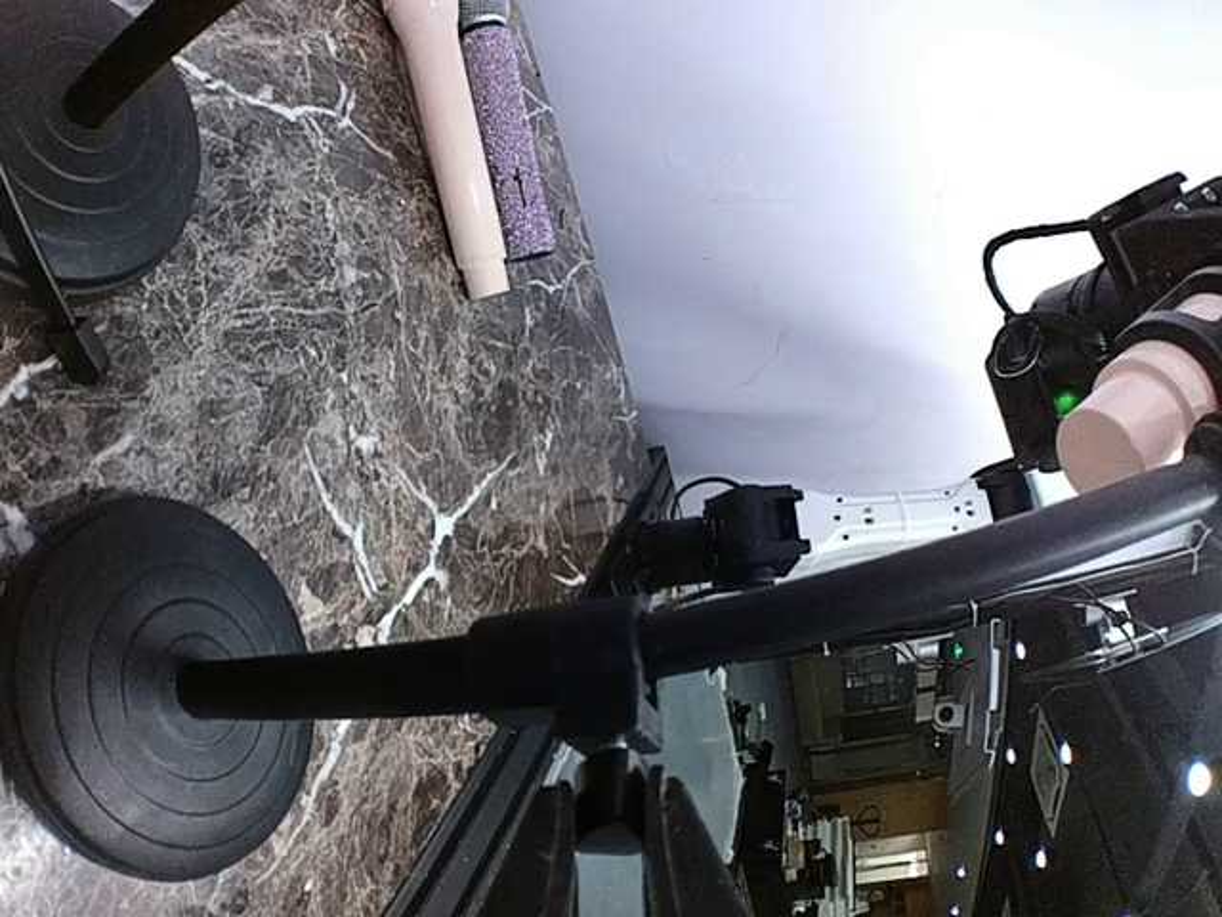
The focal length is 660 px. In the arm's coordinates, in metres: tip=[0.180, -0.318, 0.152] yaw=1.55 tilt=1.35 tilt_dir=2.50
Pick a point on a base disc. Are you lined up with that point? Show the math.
Base disc: at (142, 591)
Spot straight below the gripper: (611, 808)
Gap right in the picture ≈ -0.012 m
Gap up in the picture ≈ 0.044 m
Picture right, in the arm's axes = (cos(yaw), sin(yaw)) = (cos(1.55), sin(1.55)) = (0.021, 1.000)
Picture up, in the arm's axes = (-sin(yaw), cos(yaw)) = (-1.000, 0.021)
Move = gap right * picture right + gap up * picture up = -0.012 * (0.021, 1.000) + 0.044 * (-1.000, 0.021) = (-0.044, -0.011) m
Target = tip + move = (0.180, -0.318) + (-0.044, -0.011) = (0.136, -0.329) m
Distance to move = sqrt((-0.044)^2 + (-0.011)^2) = 0.045 m
Lined up (within 0.02 m)? 0.045 >= 0.02, so no
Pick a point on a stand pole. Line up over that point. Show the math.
Stand pole: at (167, 27)
Spot straight below the gripper: (611, 808)
Gap right in the picture ≈ -0.095 m
Gap up in the picture ≈ 0.153 m
Picture right, in the arm's axes = (cos(yaw), sin(yaw)) = (cos(1.55), sin(1.55)) = (0.021, 1.000)
Picture up, in the arm's axes = (-sin(yaw), cos(yaw)) = (-1.000, 0.021)
Move = gap right * picture right + gap up * picture up = -0.095 * (0.021, 1.000) + 0.153 * (-1.000, 0.021) = (-0.155, -0.092) m
Target = tip + move = (0.180, -0.318) + (-0.155, -0.092) = (0.025, -0.410) m
Distance to move = sqrt((-0.155)^2 + (-0.092)^2) = 0.180 m
Already lined up (within 0.02 m)? 0.180 >= 0.02, so no
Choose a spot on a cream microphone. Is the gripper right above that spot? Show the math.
Cream microphone: at (434, 81)
Spot straight below the gripper: (611, 808)
Gap right in the picture ≈ 0.039 m (measured parallel to the ground, though from here the point appears left of the landing spot)
Gap up in the picture ≈ 0.368 m
Picture right, in the arm's axes = (cos(yaw), sin(yaw)) = (cos(1.55), sin(1.55)) = (0.021, 1.000)
Picture up, in the arm's axes = (-sin(yaw), cos(yaw)) = (-1.000, 0.021)
Move = gap right * picture right + gap up * picture up = 0.039 * (0.021, 1.000) + 0.368 * (-1.000, 0.021) = (-0.367, 0.047) m
Target = tip + move = (0.180, -0.318) + (-0.367, 0.047) = (-0.187, -0.271) m
Distance to move = sqrt((-0.367)^2 + 0.047^2) = 0.370 m
Lined up (within 0.02 m)? 0.370 >= 0.02, so no
